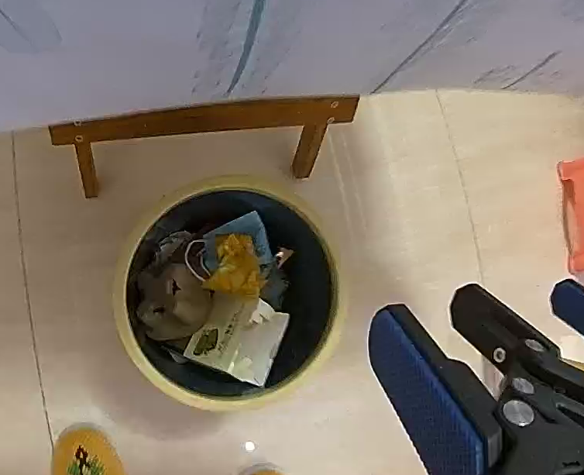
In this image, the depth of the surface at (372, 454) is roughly 75 cm.
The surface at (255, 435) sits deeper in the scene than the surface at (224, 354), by 19 cm.
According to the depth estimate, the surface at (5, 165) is 63 cm from the camera.
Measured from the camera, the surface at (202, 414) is 68 cm away.
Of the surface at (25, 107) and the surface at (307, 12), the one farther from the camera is the surface at (25, 107).
